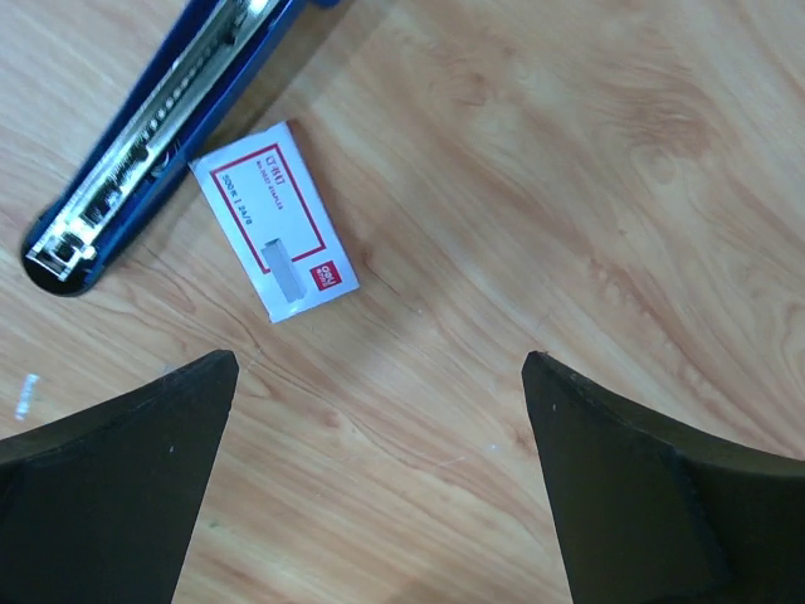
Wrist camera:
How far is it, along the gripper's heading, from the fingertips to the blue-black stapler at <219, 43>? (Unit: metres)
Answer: ~0.080 metres
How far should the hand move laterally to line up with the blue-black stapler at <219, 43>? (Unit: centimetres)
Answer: 5.0 centimetres left
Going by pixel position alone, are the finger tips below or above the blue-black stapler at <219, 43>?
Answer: below
